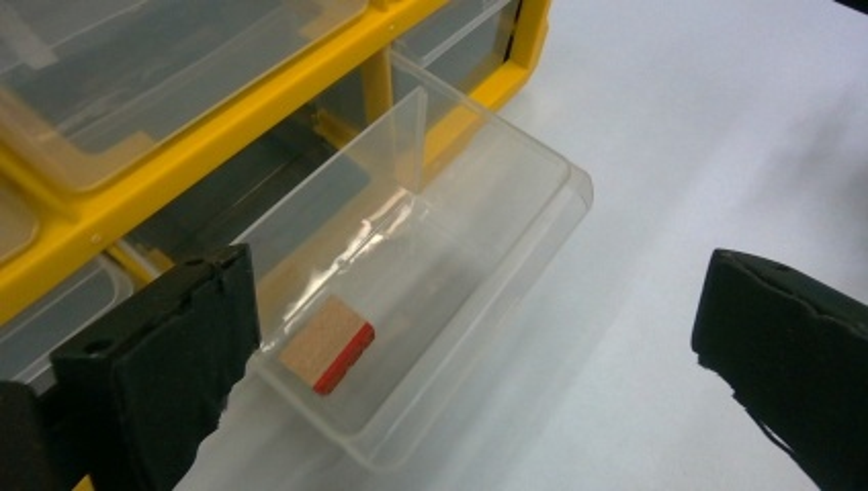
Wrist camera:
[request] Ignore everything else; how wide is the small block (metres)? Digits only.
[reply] 0.035
